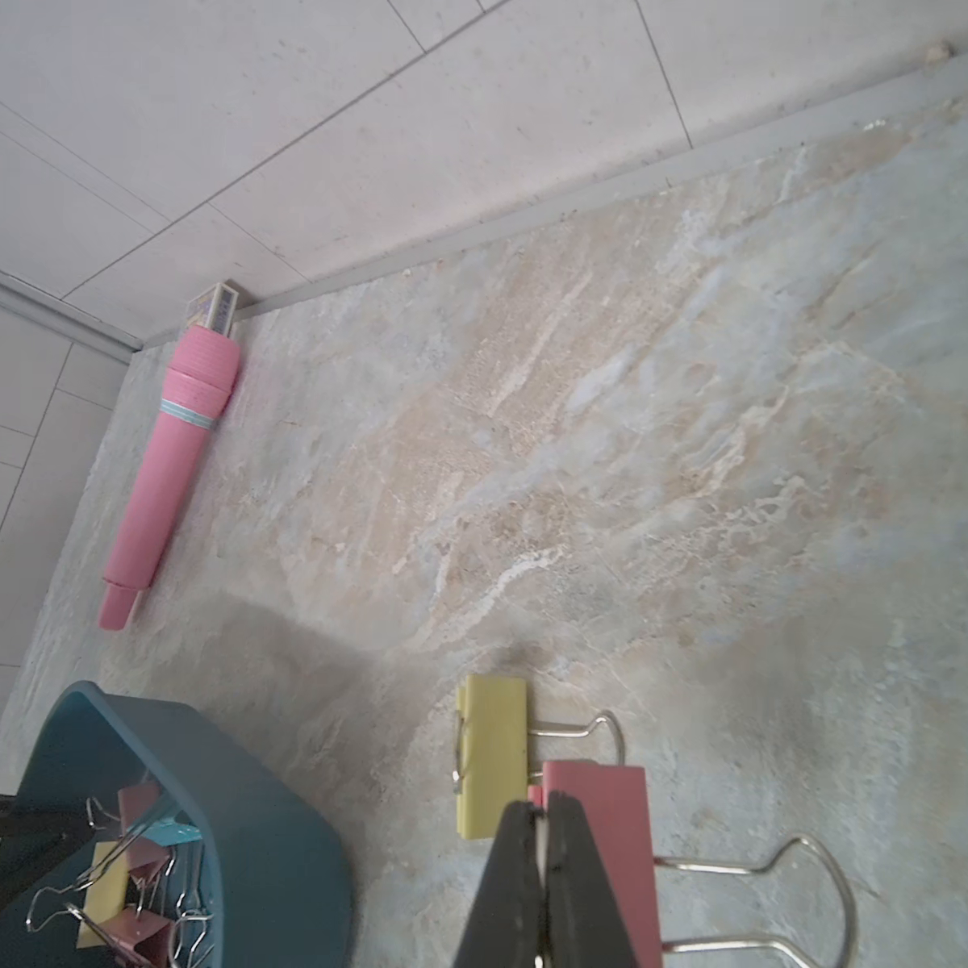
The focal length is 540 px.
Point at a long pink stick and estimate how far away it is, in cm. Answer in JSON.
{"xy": [204, 365], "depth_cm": 43.0}
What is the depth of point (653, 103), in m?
0.251
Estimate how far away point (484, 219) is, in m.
0.345
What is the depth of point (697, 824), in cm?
16.7
